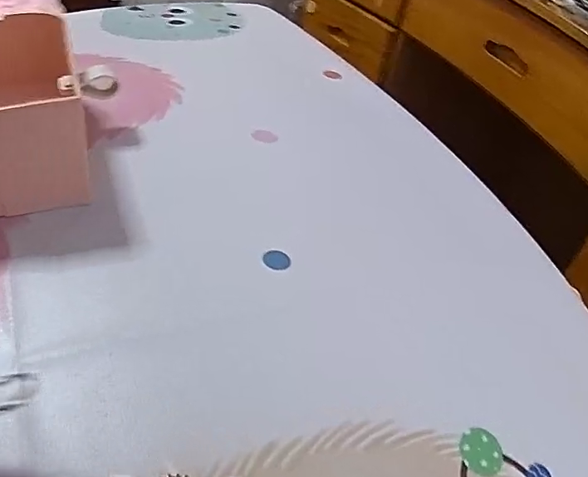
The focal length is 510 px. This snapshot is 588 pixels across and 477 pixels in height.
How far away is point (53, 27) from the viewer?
0.237m

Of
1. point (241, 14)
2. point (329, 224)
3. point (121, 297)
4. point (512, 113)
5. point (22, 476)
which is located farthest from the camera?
point (512, 113)

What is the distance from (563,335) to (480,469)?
89 mm

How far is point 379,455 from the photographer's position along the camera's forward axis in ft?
0.456

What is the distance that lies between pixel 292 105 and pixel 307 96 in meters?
0.020

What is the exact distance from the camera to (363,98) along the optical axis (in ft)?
1.052

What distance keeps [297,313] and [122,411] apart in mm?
68

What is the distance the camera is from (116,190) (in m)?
0.203

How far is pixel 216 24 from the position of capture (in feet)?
1.265

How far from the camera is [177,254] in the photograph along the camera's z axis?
0.596 feet

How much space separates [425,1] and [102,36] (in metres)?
0.642

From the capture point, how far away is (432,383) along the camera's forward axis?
0.163 metres

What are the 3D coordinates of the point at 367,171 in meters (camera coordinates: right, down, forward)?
(0.037, -0.034, 0.252)

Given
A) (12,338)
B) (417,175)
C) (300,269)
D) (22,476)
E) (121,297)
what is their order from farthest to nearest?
(417,175), (300,269), (121,297), (12,338), (22,476)

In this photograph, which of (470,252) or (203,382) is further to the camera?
(470,252)

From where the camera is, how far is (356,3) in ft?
3.183

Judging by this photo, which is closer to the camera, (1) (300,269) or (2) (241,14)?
(1) (300,269)

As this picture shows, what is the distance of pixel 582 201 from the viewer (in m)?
0.612

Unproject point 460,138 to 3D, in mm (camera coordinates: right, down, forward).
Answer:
(284, -178, 822)

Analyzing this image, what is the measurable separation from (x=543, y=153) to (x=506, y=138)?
0.076 m

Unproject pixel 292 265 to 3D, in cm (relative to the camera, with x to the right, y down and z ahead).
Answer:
(-0.1, 1.0, 18.9)

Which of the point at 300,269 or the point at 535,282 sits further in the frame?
the point at 535,282

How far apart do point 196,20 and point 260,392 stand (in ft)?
1.112
